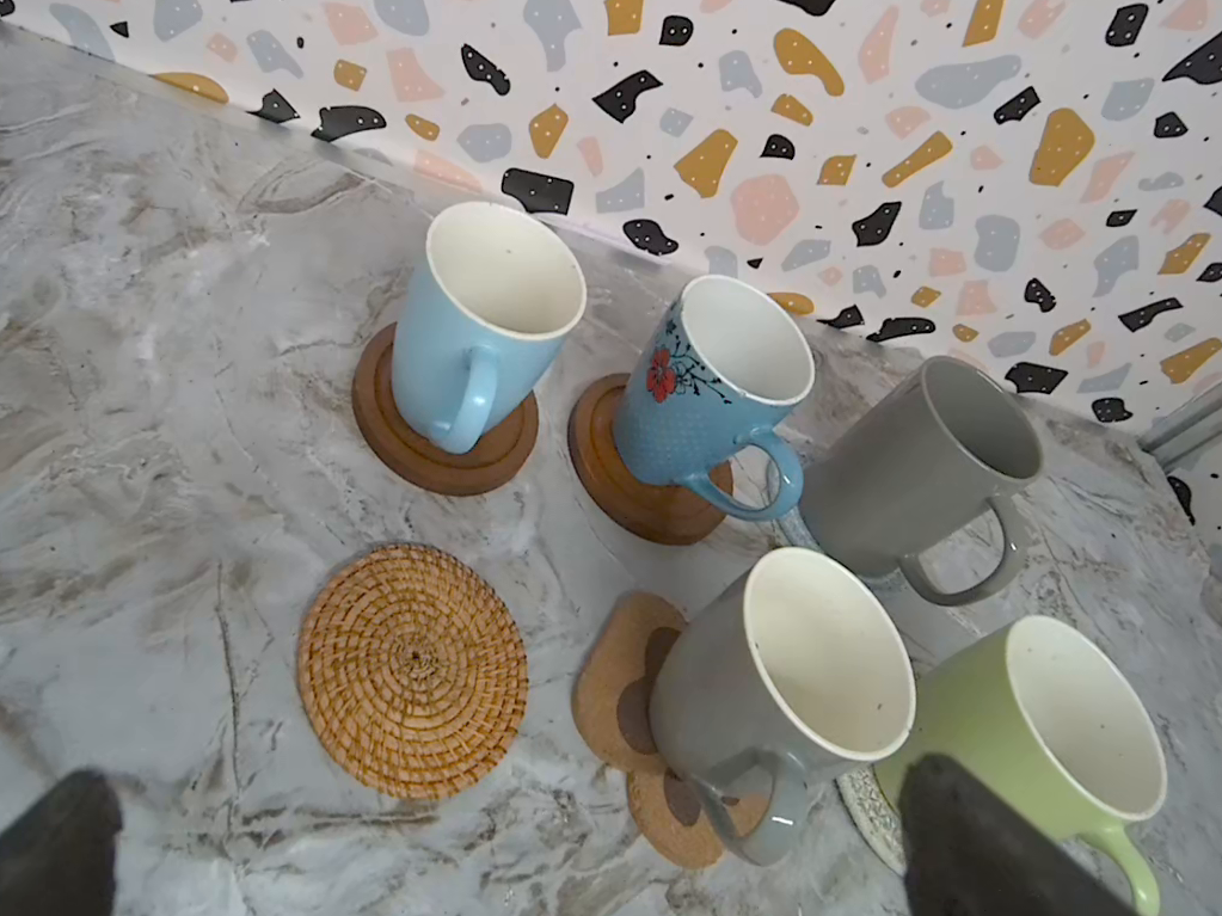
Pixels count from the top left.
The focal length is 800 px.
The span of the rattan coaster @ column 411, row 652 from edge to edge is one hundred one millimetres.
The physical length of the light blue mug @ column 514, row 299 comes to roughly one hundred eighteen millimetres.
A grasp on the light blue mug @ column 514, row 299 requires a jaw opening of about seventy-two millimetres.
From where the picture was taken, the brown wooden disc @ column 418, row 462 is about four hundred twenty millimetres away.
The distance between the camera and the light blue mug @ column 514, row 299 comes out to four hundred eighteen millimetres.
